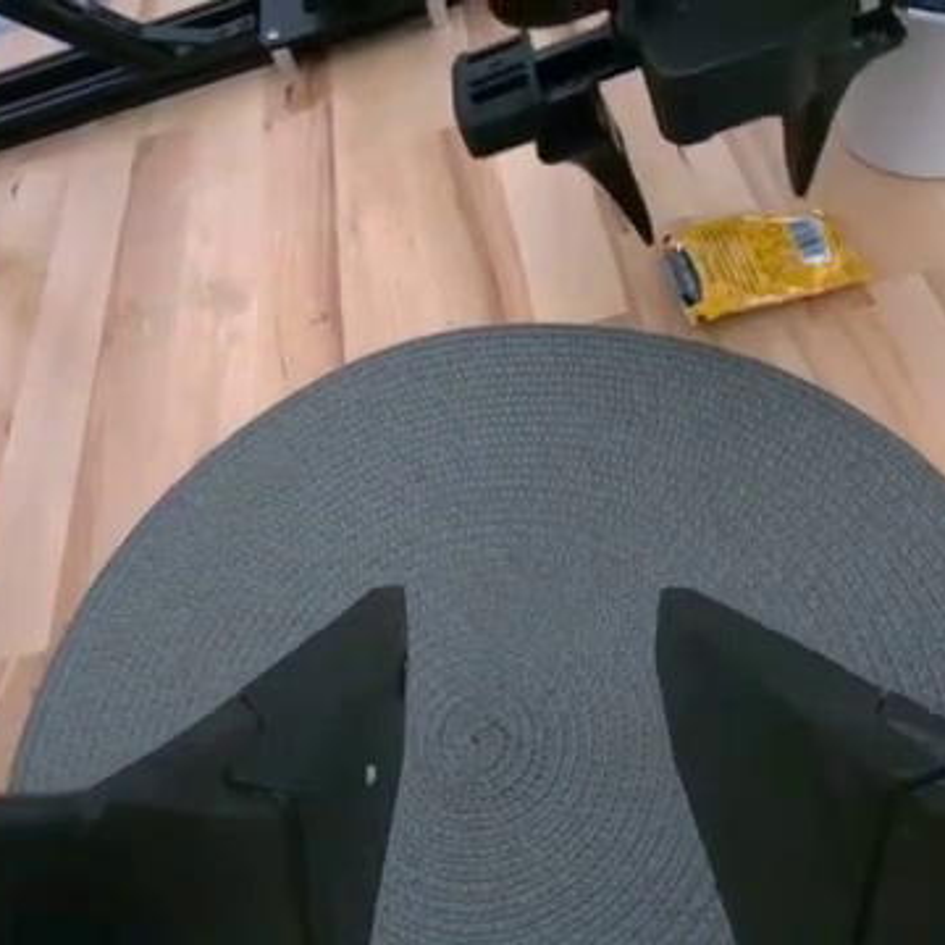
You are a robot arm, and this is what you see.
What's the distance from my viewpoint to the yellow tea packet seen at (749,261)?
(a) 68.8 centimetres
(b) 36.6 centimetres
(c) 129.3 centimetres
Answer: (b) 36.6 centimetres
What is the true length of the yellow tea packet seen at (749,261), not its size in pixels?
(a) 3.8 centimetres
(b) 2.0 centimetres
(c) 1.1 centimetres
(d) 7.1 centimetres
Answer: (d) 7.1 centimetres
